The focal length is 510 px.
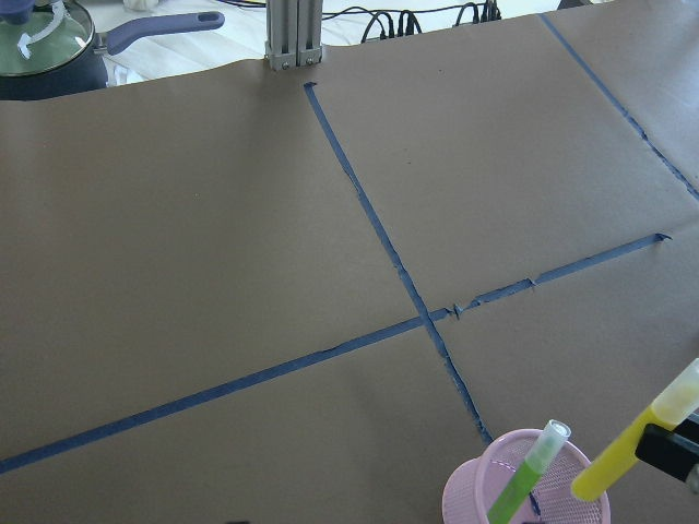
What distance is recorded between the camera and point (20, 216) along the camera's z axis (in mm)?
506

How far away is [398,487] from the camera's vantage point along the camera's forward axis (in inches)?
16.43

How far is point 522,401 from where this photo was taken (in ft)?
1.527

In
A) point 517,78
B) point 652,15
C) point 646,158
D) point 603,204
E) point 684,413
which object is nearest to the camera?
point 684,413

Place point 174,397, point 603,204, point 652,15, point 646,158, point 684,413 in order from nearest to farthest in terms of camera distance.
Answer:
point 684,413 → point 174,397 → point 603,204 → point 646,158 → point 652,15

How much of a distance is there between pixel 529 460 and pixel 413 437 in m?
0.120

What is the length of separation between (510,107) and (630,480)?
1.488 feet

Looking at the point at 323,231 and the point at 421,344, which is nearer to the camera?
the point at 421,344

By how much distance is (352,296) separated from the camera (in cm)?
50.1

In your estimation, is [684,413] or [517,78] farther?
[517,78]

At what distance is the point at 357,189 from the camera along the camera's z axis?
57.0 centimetres

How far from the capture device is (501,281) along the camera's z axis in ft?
1.734

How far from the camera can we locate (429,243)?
54.2 centimetres

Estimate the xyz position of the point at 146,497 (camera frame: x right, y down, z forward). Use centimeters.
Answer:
(-15.8, 18.1, 39.5)

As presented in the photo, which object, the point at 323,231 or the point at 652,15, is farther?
the point at 652,15

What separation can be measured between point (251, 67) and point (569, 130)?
1.362 ft

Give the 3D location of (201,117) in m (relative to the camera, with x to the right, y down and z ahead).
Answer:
(-0.174, -0.173, 0.597)

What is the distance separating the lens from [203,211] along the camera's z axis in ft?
1.747

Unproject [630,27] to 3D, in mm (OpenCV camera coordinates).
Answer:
(436, -368, 784)

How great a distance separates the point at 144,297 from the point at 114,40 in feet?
1.342

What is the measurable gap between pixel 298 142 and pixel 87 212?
0.782ft

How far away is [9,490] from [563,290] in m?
0.525

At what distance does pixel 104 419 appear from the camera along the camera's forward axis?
0.420 meters
